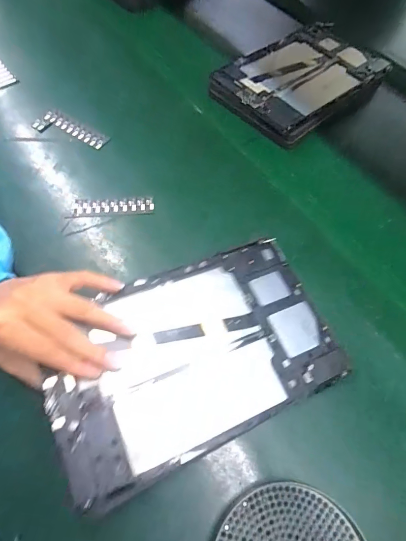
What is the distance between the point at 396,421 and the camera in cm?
29.2

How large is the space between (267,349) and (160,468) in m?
0.127

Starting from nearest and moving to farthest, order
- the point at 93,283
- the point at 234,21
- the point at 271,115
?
the point at 93,283 < the point at 271,115 < the point at 234,21

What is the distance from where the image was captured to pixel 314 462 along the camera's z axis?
0.274 m

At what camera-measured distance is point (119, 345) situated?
0.942ft

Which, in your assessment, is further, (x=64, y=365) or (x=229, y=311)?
(x=229, y=311)

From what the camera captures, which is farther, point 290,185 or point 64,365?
point 290,185

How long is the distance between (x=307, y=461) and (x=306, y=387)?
0.056 metres

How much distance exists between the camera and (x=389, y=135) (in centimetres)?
49.9

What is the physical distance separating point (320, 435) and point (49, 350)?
228 millimetres

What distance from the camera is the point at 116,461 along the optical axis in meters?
0.251

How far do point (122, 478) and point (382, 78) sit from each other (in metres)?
0.600

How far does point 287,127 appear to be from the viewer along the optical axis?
16.76 inches

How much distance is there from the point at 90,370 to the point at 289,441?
172 millimetres

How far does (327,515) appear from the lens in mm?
256

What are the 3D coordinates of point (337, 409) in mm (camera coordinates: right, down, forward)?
(116, 120, 295)

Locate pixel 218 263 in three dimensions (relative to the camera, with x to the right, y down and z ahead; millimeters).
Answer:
(15, -6, 327)

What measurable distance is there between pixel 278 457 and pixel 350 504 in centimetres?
5.9

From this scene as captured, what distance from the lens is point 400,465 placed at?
0.274m

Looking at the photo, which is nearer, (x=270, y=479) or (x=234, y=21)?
(x=270, y=479)

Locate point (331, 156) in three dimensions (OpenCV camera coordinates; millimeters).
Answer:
(164, -145, 432)

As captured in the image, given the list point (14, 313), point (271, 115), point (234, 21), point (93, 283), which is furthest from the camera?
point (234, 21)

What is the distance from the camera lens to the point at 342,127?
1.584 feet
